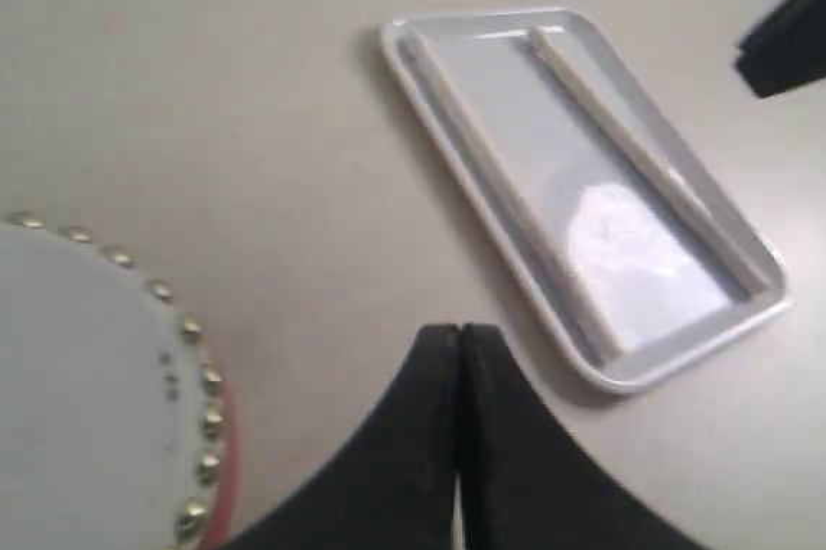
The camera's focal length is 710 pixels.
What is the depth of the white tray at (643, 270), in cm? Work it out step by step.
True size: about 27.0 cm
Edge pixels: (489, 12), (702, 357)
Size in pixels = sqrt((702 - 489)^2 + (357 - 12)^2) = 405 px
Distance = focal length * true size / size in pixels = 710 * 27.0 / 405 = 47.3 cm
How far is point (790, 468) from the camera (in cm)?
38.7
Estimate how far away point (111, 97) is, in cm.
35.6
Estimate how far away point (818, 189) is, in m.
0.56
